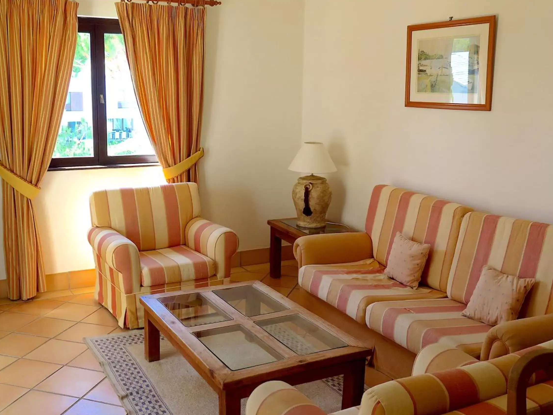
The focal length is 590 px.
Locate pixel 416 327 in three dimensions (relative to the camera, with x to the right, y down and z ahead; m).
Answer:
(0.70, 0.59, 2.98)

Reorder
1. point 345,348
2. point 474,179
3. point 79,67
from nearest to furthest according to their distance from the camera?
point 345,348, point 474,179, point 79,67

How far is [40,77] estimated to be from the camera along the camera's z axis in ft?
13.6

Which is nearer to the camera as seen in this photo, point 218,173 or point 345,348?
point 345,348

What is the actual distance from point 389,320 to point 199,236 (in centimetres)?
165

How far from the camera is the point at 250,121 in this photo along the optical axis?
5098 millimetres

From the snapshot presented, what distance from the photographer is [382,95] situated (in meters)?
4.43

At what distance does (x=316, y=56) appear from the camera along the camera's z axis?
16.8ft

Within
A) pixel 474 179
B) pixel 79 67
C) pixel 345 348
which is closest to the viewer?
pixel 345 348

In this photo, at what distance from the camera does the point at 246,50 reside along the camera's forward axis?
16.3ft

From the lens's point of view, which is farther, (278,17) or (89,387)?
(278,17)

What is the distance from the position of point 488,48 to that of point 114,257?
8.53 feet

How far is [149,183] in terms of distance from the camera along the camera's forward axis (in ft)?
15.7

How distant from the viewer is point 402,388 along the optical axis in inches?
62.4

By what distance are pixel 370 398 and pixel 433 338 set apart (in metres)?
1.42

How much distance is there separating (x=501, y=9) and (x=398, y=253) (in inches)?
60.9

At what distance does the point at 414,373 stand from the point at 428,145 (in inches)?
84.5

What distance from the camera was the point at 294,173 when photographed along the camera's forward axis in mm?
5395

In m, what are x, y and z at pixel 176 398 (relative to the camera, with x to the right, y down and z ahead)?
(-0.51, 0.98, 3.01)

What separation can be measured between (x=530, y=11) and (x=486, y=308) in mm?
1644

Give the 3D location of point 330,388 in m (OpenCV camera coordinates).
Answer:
(0.29, 0.97, 3.20)

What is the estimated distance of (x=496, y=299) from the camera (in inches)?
118
